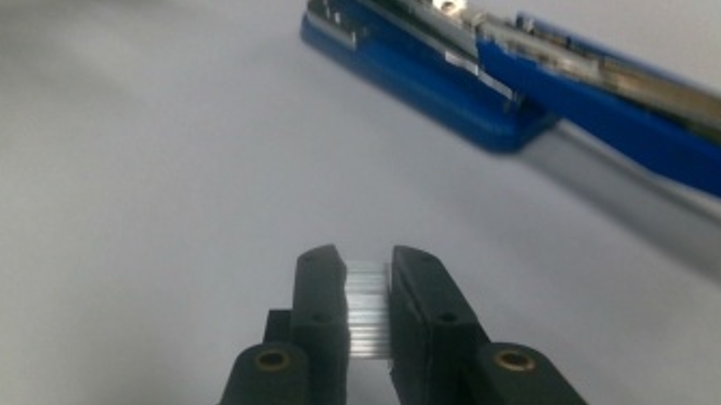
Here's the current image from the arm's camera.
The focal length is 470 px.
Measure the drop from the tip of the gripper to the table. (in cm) 3.6 centimetres
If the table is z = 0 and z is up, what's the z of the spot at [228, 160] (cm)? 0.0 centimetres
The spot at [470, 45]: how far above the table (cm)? 2.7 centimetres
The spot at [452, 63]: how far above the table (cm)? 1.8 centimetres
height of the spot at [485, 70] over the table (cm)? 2.1 centimetres
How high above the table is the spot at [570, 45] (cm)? 3.2 centimetres
